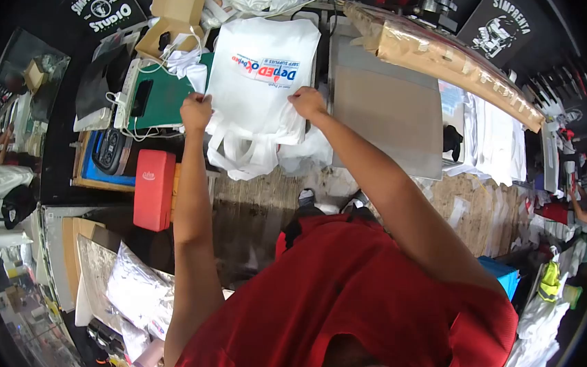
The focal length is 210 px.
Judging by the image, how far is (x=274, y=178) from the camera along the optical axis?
1.442 meters

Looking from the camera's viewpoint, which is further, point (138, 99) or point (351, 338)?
point (138, 99)

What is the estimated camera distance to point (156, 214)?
2.791ft

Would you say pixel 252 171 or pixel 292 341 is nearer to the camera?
pixel 292 341

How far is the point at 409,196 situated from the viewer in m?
0.283

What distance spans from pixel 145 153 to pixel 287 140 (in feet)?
2.581

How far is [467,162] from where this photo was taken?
2.284 ft

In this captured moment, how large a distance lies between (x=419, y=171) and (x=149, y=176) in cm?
114.8

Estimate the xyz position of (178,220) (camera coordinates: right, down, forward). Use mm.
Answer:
(-219, 71, 360)

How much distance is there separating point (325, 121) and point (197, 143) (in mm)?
277

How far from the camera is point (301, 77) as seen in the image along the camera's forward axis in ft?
1.910

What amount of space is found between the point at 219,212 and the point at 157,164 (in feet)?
2.113

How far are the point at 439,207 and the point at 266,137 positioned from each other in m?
1.571

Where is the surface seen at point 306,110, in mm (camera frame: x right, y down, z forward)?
(29, -163, 460)

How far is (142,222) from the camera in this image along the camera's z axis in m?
0.855

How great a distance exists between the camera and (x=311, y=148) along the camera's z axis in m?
1.446

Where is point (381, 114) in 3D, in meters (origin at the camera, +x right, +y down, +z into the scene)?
(0.252, -0.195, 0.547)

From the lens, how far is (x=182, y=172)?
1.296ft

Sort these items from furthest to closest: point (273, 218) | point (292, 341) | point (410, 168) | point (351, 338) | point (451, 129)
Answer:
point (273, 218)
point (451, 129)
point (410, 168)
point (292, 341)
point (351, 338)

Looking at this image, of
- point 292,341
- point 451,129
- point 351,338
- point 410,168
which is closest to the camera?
point 351,338

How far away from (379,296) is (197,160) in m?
0.406

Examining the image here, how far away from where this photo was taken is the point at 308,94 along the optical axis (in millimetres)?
473
